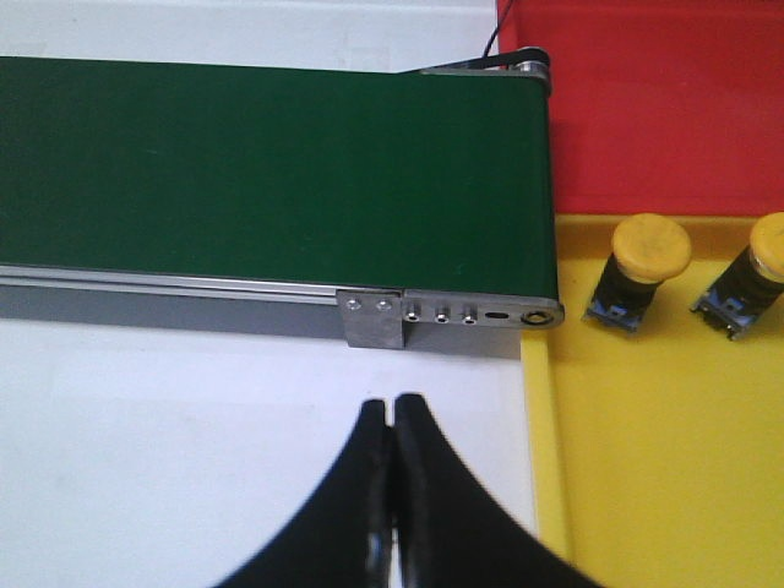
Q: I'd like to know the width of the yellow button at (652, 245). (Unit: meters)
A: The yellow button at (652, 245) is approximately 0.037 m in width.
